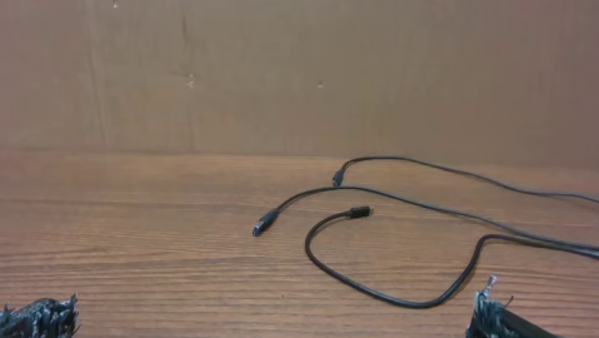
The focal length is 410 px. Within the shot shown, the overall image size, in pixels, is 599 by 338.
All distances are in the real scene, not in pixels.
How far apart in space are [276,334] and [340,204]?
0.22 metres

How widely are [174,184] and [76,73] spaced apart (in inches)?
9.55

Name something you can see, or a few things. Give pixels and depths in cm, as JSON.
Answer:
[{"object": "brown cardboard wall", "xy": [378, 50], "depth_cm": 57.5}]

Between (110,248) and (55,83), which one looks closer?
(110,248)

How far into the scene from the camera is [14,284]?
355 mm

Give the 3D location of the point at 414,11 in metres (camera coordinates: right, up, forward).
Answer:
(0.153, 0.210, 0.553)

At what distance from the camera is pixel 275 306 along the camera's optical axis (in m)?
0.35

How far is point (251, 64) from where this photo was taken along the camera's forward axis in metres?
0.59

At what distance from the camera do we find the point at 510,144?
0.63m

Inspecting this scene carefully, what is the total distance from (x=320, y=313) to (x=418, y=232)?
17.0cm

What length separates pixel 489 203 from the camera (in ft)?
1.71

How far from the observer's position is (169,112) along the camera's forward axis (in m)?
0.62

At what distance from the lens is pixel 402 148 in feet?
2.08

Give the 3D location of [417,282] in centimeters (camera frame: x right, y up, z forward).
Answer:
(10.8, -10.5, 38.2)

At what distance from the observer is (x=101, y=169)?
0.58 metres

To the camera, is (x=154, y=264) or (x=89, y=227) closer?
(x=154, y=264)

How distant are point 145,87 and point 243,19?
18.1 centimetres

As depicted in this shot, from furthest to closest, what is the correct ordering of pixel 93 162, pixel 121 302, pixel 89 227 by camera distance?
pixel 93 162 → pixel 89 227 → pixel 121 302
